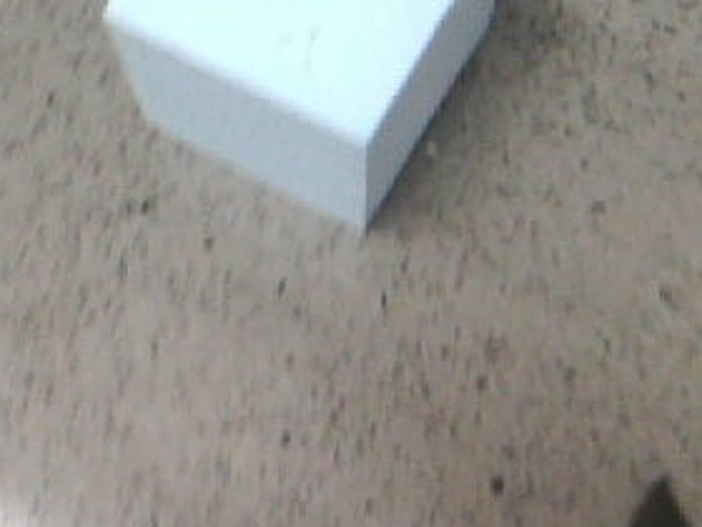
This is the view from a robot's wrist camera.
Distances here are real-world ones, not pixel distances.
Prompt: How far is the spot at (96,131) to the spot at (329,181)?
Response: 6.6 cm

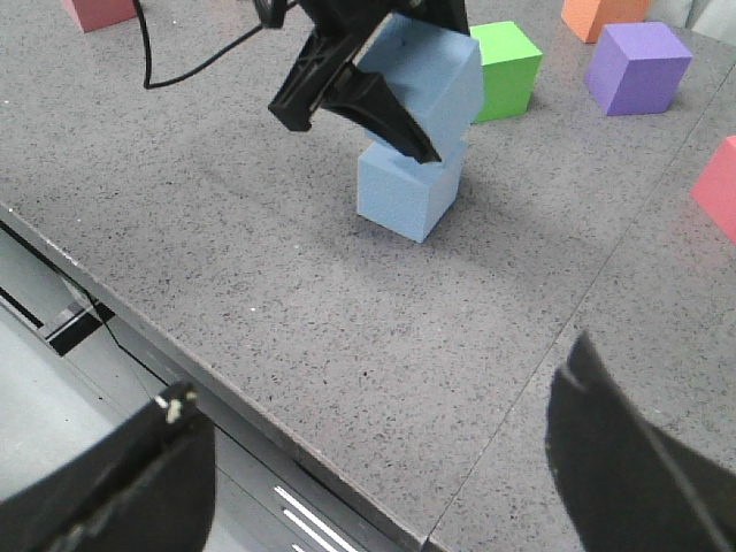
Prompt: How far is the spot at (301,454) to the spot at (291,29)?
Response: 46.6 cm

